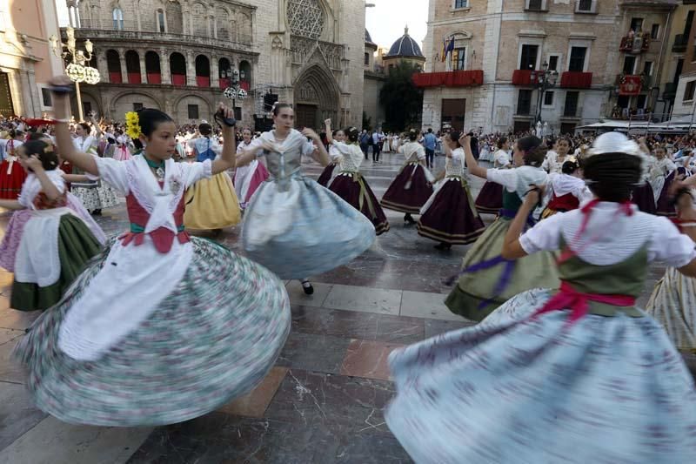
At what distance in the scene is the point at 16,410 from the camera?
2744 mm

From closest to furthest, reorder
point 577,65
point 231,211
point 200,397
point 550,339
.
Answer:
1. point 550,339
2. point 200,397
3. point 231,211
4. point 577,65

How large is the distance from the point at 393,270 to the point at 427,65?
31526 millimetres

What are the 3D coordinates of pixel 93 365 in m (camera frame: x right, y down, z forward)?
(-1.25, 0.65, 2.06)

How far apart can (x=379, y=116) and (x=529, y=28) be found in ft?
70.9

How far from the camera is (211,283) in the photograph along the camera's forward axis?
238 cm

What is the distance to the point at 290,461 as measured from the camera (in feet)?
7.74

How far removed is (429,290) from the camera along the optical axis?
495 centimetres

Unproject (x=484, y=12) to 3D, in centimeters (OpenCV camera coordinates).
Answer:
(975, -1569, 3005)

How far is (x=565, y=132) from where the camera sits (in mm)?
31500

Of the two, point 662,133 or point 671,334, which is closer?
point 671,334

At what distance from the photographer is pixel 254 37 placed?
1371 inches

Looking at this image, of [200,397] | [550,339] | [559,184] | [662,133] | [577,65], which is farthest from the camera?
[577,65]

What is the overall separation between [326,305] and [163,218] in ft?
7.80

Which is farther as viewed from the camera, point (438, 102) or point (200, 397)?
point (438, 102)

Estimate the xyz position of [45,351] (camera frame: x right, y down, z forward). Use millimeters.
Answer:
(-1580, 623, 2193)

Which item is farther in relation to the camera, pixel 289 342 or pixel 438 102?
pixel 438 102

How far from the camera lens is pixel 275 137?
4.49 meters

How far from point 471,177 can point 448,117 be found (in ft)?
65.3

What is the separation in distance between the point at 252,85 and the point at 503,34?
20.0 metres

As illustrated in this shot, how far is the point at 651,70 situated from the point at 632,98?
2.47 metres

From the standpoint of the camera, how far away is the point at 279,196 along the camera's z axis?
4.23 meters

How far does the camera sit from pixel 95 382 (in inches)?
80.5
